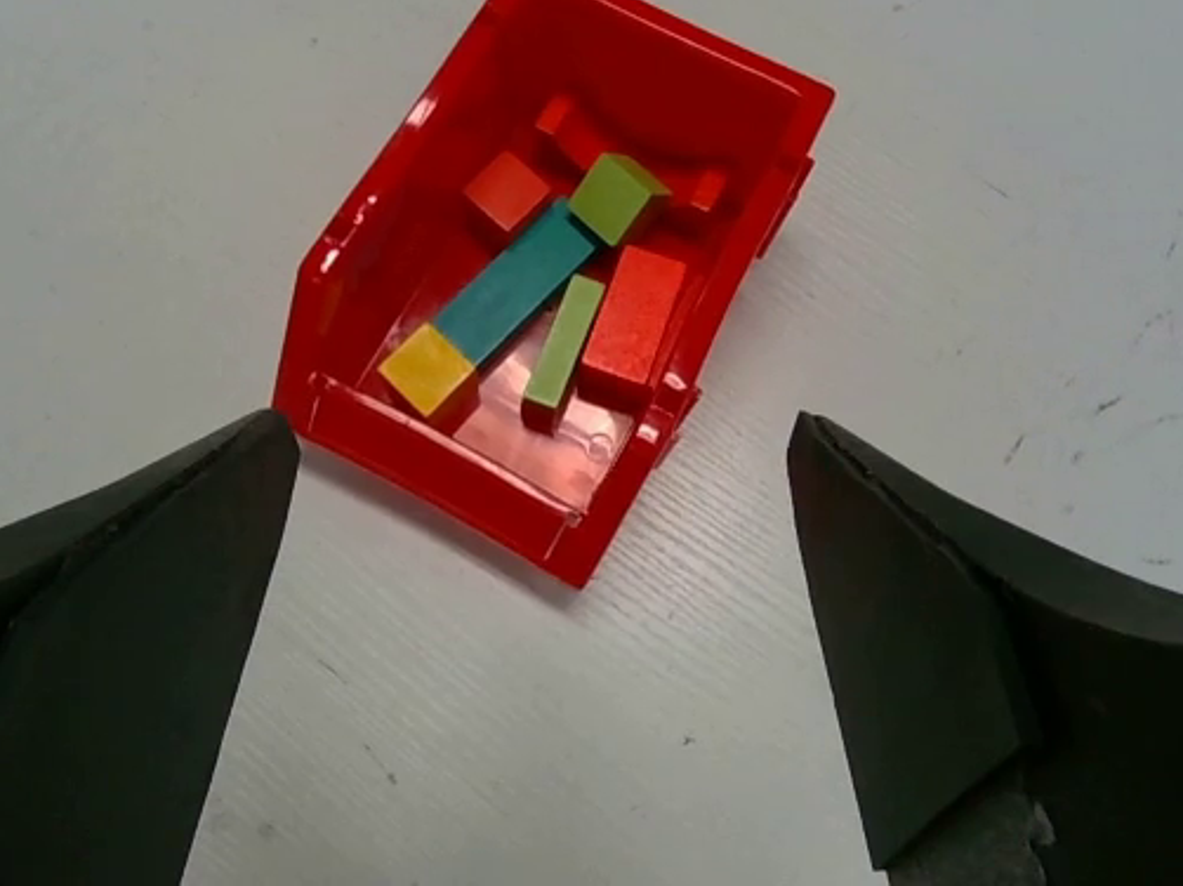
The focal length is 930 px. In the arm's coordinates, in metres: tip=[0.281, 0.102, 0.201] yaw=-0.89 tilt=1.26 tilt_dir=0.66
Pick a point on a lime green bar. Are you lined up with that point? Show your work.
Lime green bar: at (564, 345)
Spot straight below the gripper: (531, 562)
Error right in the image ≈ 0.010 m
Error up in the image ≈ 0.076 m
Image right, in the arm's axes = (cos(yaw), sin(yaw)) = (cos(-0.89), sin(-0.89)) = (0.629, -0.777)
Image up, in the arm's axes = (-sin(yaw), cos(yaw)) = (0.777, 0.629)
Move = error right × image right + error up × image up = 0.010 × (0.629, -0.777) + 0.076 × (0.777, 0.629) = (0.065, 0.040) m
Target = tip + move = (0.281, 0.102) + (0.065, 0.040) = (0.346, 0.142) m
Length of the move = √(0.065² + 0.040²) = 0.076 m
Lined up (within 0.02 m)? 0.076 ≥ 0.02, so no
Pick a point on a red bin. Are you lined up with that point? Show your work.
Red bin: at (458, 458)
Spot straight below the gripper: (531, 562)
Error right in the image ≈ -0.024 m
Error up in the image ≈ 0.031 m
Image right, in the arm's axes = (cos(yaw), sin(yaw)) = (cos(-0.89), sin(-0.89)) = (0.629, -0.777)
Image up, in the arm's axes = (-sin(yaw), cos(yaw)) = (0.777, 0.629)
Move = error right × image right + error up × image up = -0.024 × (0.629, -0.777) + 0.031 × (0.777, 0.629) = (0.009, 0.038) m
Target = tip + move = (0.281, 0.102) + (0.009, 0.038) = (0.290, 0.140) m
Length of the move = √(0.009² + 0.038²) = 0.039 m
Lined up (within 0.02 m)? 0.039 ≥ 0.02, so no
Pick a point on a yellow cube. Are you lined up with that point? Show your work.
Yellow cube: at (425, 371)
Spot straight below the gripper: (531, 562)
Error right in the image ≈ -0.037 m
Error up in the image ≈ 0.065 m
Image right, in the arm's axes = (cos(yaw), sin(yaw)) = (cos(-0.89), sin(-0.89)) = (0.629, -0.777)
Image up, in the arm's axes = (-sin(yaw), cos(yaw)) = (0.777, 0.629)
Move = error right × image right + error up × image up = -0.037 × (0.629, -0.777) + 0.065 × (0.777, 0.629) = (0.027, 0.070) m
Target = tip + move = (0.281, 0.102) + (0.027, 0.070) = (0.308, 0.172) m
Length of the move = √(0.027² + 0.070²) = 0.075 m
Lined up (within 0.02 m)? 0.075 ≥ 0.02, so no
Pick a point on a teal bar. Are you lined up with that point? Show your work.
Teal bar: at (517, 283)
Spot straight below the gripper: (531, 562)
Error right in the image ≈ -0.007 m
Error up in the image ≈ 0.102 m
Image right, in the arm's axes = (cos(yaw), sin(yaw)) = (cos(-0.89), sin(-0.89)) = (0.629, -0.777)
Image up, in the arm's axes = (-sin(yaw), cos(yaw)) = (0.777, 0.629)
Move = error right × image right + error up × image up = -0.007 × (0.629, -0.777) + 0.102 × (0.777, 0.629) = (0.075, 0.070) m
Target = tip + move = (0.281, 0.102) + (0.075, 0.070) = (0.356, 0.172) m
Length of the move = √(0.075² + 0.070²) = 0.103 m
Lined up (within 0.02 m)? 0.103 ≥ 0.02, so no
